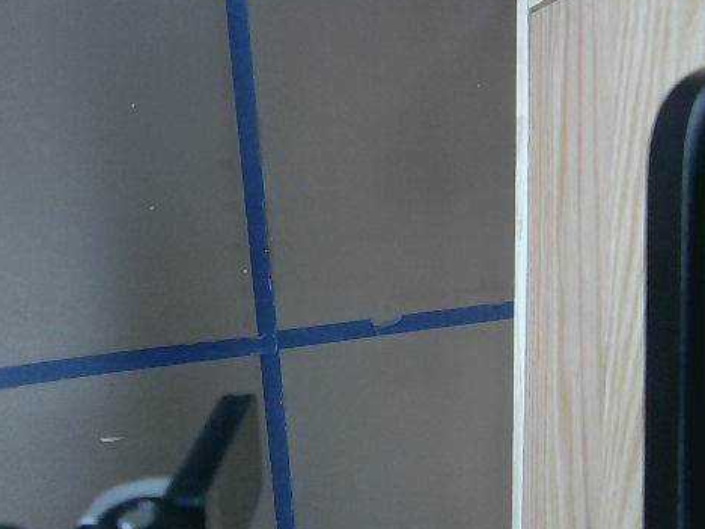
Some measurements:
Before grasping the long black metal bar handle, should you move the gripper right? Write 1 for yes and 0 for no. 1
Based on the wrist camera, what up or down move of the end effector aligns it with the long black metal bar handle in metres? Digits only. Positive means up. 0.06
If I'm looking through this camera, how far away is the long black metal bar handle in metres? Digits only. 0.13
